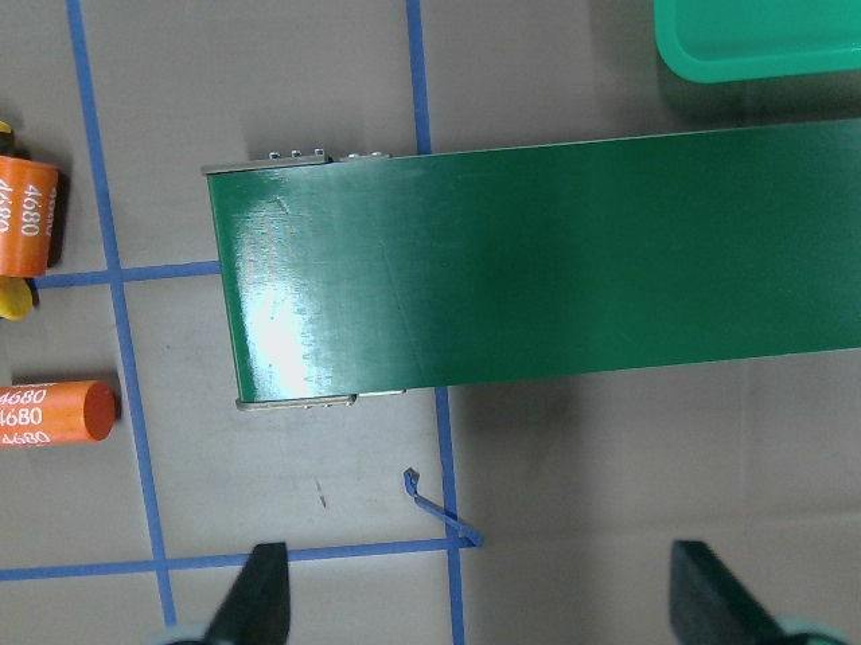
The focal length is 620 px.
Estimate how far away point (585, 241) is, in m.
0.40
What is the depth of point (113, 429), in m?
0.49
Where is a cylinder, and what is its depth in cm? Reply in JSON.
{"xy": [46, 413], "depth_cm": 44.5}
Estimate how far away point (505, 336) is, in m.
0.41
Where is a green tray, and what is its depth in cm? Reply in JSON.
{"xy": [713, 40], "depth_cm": 44.8}
